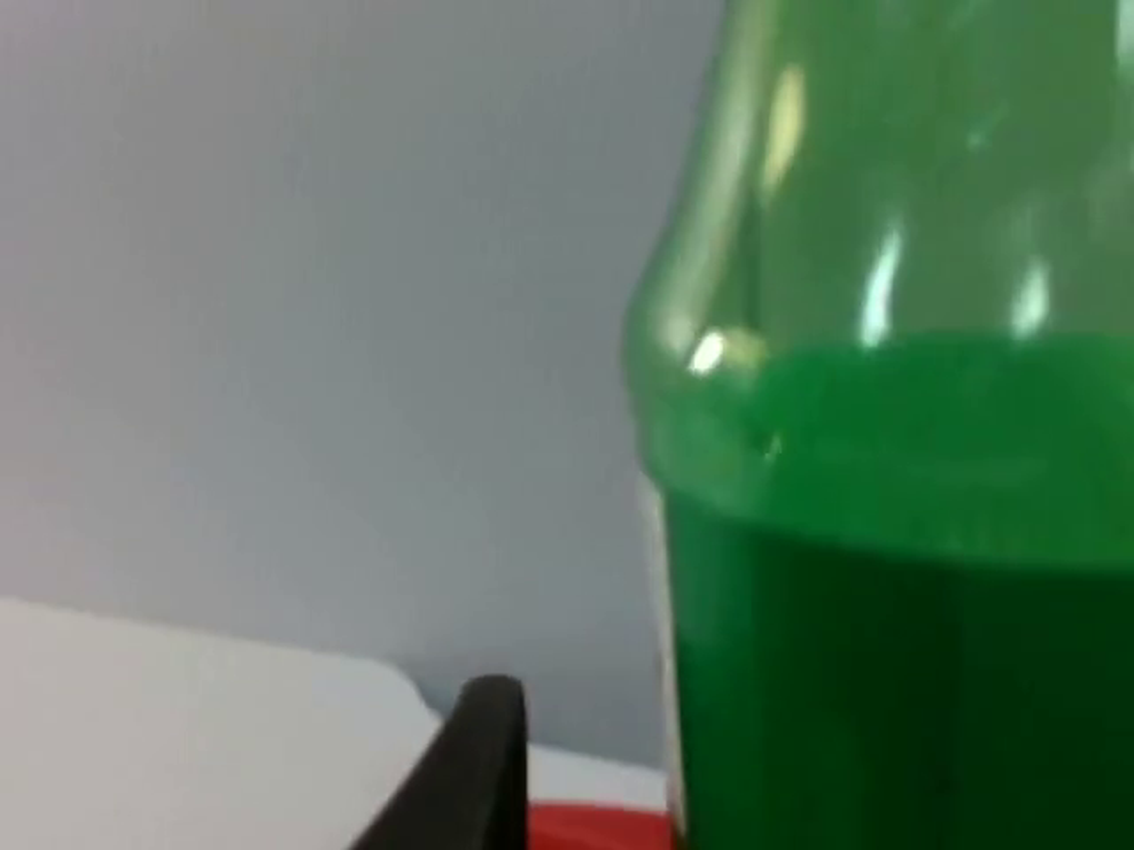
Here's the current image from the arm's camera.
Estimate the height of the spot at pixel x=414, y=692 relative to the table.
It's 0.0 centimeters up.

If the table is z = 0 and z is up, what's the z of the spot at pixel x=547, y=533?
It's 6.0 centimeters up.

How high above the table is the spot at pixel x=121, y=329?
Its height is 12.0 centimeters.

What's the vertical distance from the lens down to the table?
The camera is at 18.9 centimeters.

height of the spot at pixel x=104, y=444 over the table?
It's 7.7 centimeters up.

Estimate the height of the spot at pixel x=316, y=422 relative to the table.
Its height is 9.1 centimeters.

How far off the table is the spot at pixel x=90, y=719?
Its height is 0.0 centimeters.

